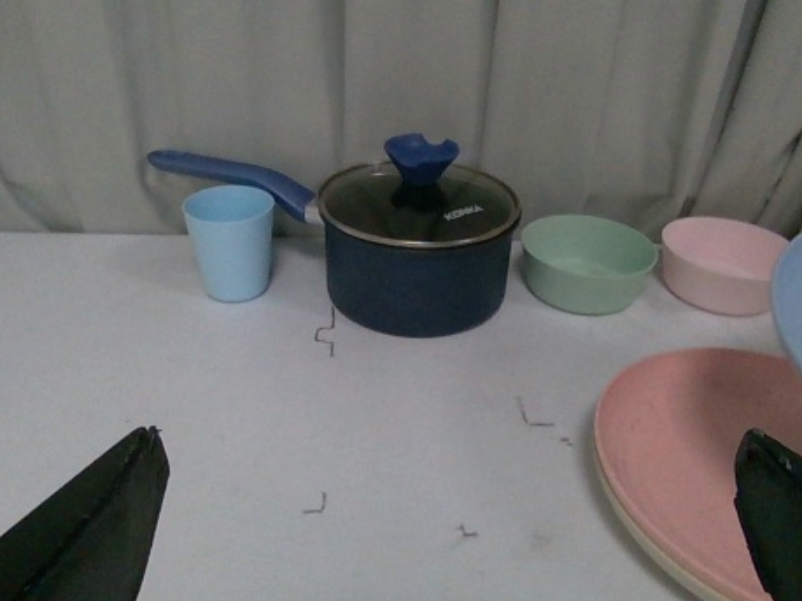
The pink plate located at 675,416: how far in front of the fingers, along the direction the hand points, in centimeters?

29

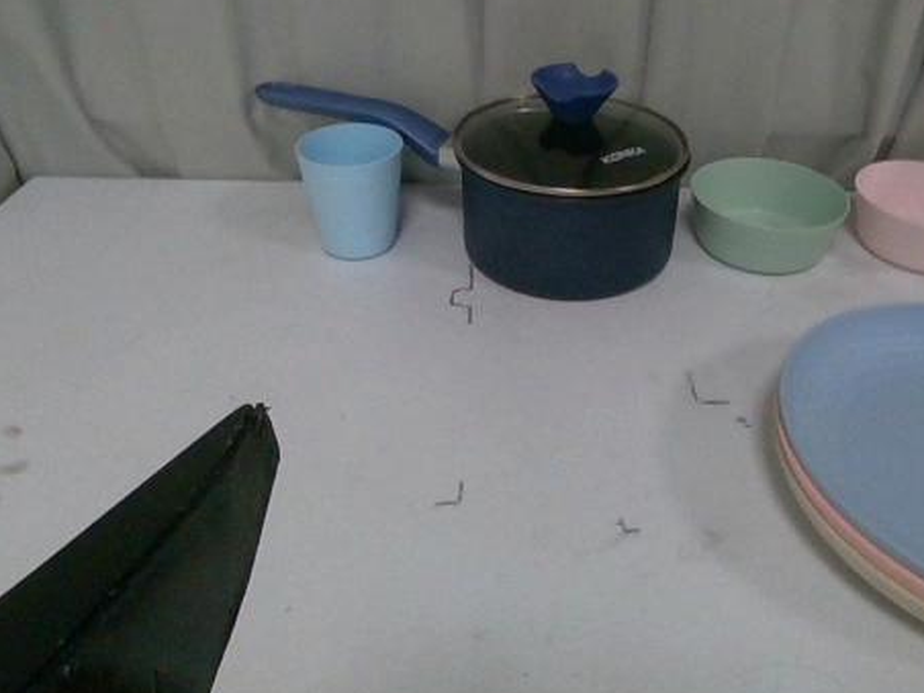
The blue plate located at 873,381: how far in front of the fingers, along the direction the hand points, in centimeters?

30

